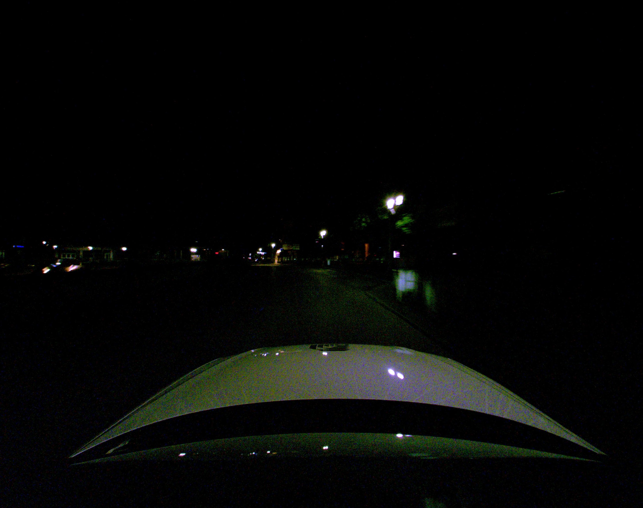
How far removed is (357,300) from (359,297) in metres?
0.73

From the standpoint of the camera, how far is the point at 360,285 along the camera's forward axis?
11960 millimetres

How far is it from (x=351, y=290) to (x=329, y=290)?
3.11ft

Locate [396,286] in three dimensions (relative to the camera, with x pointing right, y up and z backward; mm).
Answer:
(2664, -1273, -9143)

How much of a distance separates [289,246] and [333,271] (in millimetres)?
31411

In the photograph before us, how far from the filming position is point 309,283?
13105 mm

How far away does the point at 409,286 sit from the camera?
30.4ft

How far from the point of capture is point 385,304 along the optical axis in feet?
22.9

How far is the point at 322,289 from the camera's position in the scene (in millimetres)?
10966

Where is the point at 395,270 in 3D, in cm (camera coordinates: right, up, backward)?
(269, -70, -928)

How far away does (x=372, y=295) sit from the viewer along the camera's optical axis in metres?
8.51

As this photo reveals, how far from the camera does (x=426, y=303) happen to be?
6697 millimetres

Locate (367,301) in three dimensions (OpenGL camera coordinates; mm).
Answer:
(1339, -1565, -7730)

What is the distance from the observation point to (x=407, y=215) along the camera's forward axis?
1846 centimetres

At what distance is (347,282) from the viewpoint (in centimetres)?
1347
